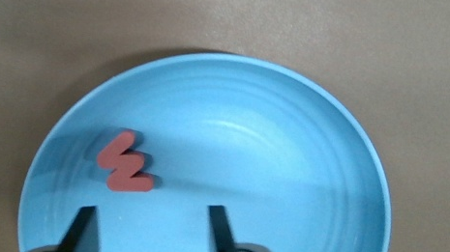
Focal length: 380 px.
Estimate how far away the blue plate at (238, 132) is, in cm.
19.5
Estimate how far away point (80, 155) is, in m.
0.202
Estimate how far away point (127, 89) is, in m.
0.189
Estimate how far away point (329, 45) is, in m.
0.205
